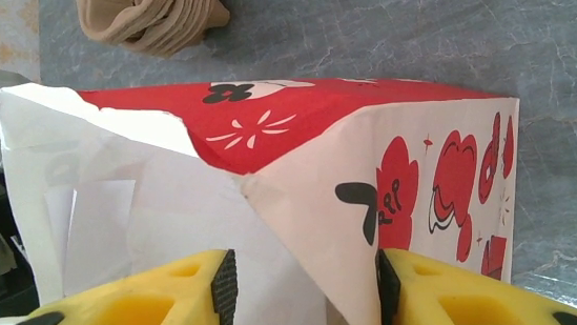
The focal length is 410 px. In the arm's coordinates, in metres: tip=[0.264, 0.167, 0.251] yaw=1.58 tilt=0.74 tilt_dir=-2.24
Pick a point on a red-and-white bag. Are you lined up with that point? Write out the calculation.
Red-and-white bag: at (426, 148)
Going straight down, the gripper lands at: (403, 211)
Error right in the picture ≈ 0.004 m
Error up in the picture ≈ 0.021 m
Picture right, in the arm's axes = (cos(yaw), sin(yaw)) = (cos(1.58), sin(1.58)) = (-0.009, 1.000)
Picture up, in the arm's axes = (-sin(yaw), cos(yaw)) = (-1.000, -0.009)
Move = error right * picture right + error up * picture up = 0.004 * (-0.009, 1.000) + 0.021 * (-1.000, -0.009) = (-0.021, 0.004) m
New position = tip + move = (0.264, 0.167) + (-0.021, 0.004) = (0.243, 0.171) m
Length of the move = sqrt((-0.021)^2 + 0.004^2) = 0.021 m
Lined up (within 0.02 m)? 0.021 >= 0.02, so no
